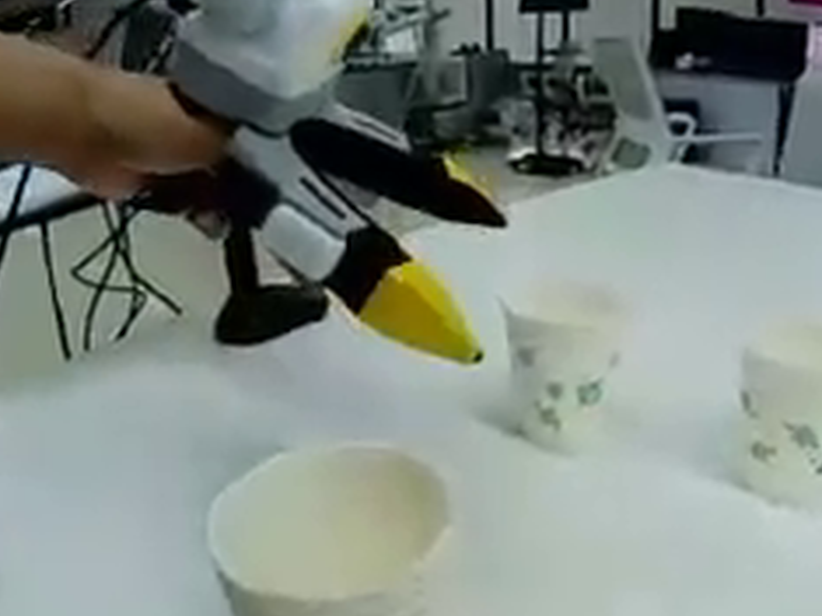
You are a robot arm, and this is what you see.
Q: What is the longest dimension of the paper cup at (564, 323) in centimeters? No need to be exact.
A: approximately 10 cm
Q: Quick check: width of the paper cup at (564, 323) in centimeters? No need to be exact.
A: approximately 6 cm
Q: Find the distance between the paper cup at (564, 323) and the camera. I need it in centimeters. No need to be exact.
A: approximately 39 cm
